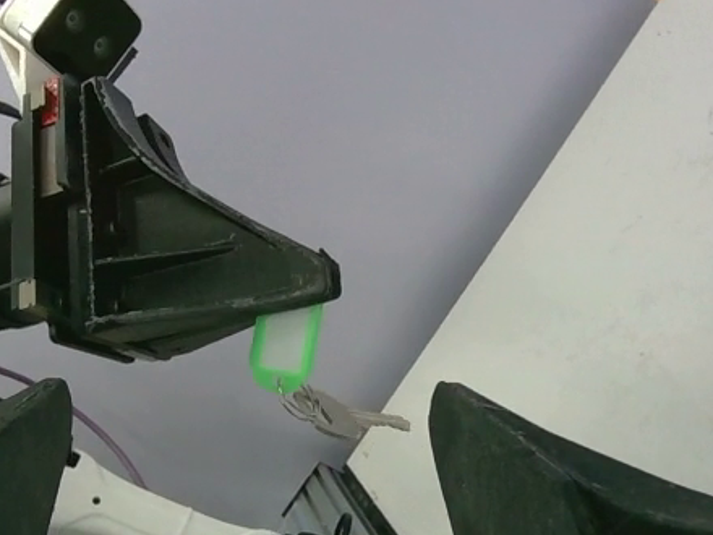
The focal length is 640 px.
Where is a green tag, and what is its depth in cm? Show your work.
Position in the image: (286, 338)
Edges: (276, 391), (290, 311)
Size in the image = √((290 − 276)² + (391 − 311)²) = 81 px
Actual size ≈ 2.7 cm
Distance from the camera = focal length × actual size ÷ size in the image = 640 × 2.7 ÷ 81 = 21.3 cm
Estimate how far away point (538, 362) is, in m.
0.618
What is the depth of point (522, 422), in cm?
11.6
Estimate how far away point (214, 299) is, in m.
0.217
